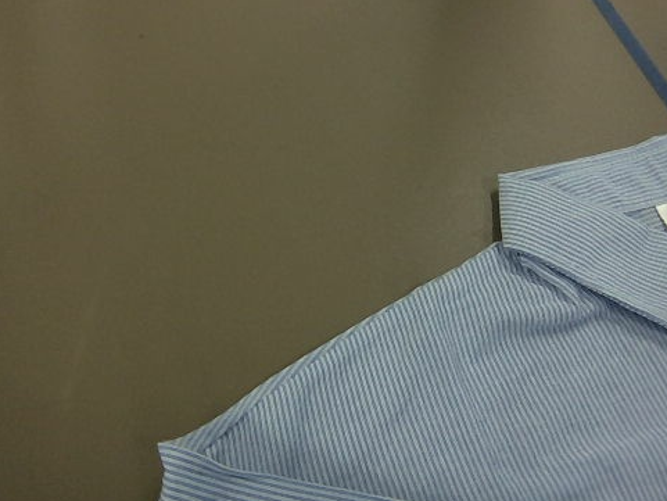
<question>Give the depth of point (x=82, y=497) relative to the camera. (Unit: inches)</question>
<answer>roughly 9.9 in</answer>
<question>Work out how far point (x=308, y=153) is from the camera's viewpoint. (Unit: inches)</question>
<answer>roughly 13.1 in</answer>
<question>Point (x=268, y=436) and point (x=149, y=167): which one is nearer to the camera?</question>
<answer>point (x=268, y=436)</answer>
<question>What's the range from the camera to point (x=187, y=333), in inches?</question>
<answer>roughly 11.2 in</answer>
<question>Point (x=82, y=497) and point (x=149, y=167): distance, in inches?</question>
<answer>roughly 6.2 in</answer>
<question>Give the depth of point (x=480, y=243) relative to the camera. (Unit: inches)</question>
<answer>roughly 12.2 in</answer>
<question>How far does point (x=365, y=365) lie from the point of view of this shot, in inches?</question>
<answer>roughly 11.0 in</answer>
